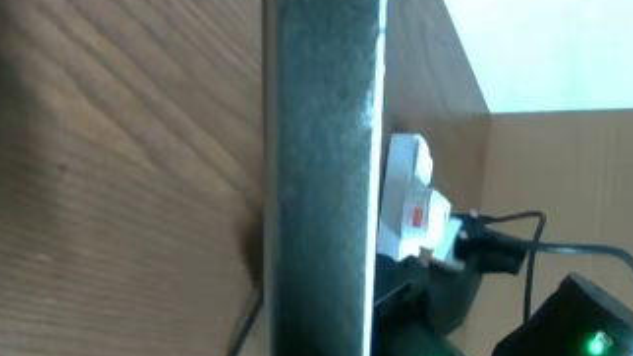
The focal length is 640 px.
What's the distance from my viewpoint to the point at column 614, row 221? Roughly is fine.
about 900mm
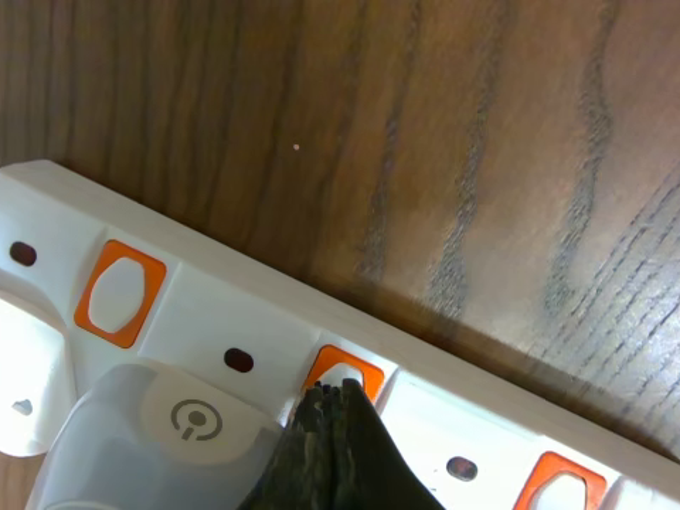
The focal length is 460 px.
What's the distance from my viewpoint to the socket near column 206, row 306? Roughly is fine.
about 104mm
